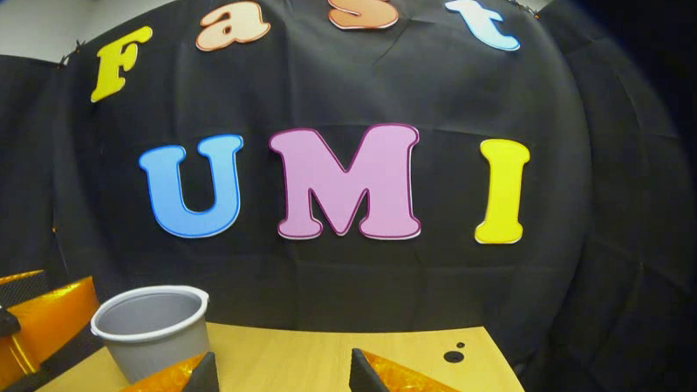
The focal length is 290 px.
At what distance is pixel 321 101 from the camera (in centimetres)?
65.8

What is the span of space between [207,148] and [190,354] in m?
0.575

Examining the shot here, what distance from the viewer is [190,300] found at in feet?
1.430

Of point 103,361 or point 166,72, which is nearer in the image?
point 103,361

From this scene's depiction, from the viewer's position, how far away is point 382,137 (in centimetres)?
66.7

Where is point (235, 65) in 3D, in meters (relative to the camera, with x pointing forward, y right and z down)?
(0.646, -0.272, -0.422)

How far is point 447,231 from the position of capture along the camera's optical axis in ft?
2.266

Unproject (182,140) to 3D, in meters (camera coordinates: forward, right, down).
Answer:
(0.672, -0.445, -0.199)

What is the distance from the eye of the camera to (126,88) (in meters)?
0.649

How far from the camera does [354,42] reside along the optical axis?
64.2cm

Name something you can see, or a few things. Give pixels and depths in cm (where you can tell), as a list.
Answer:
- counter [291, 379]: 47.8 cm
- garbage bin [149, 331]

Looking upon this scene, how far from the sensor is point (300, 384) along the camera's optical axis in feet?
1.514

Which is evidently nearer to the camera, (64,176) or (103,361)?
(103,361)

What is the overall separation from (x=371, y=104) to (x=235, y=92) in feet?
1.136

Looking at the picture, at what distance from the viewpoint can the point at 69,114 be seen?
1.949ft

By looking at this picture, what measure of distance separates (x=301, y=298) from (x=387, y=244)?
0.292 metres

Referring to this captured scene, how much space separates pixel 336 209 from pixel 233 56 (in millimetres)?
556
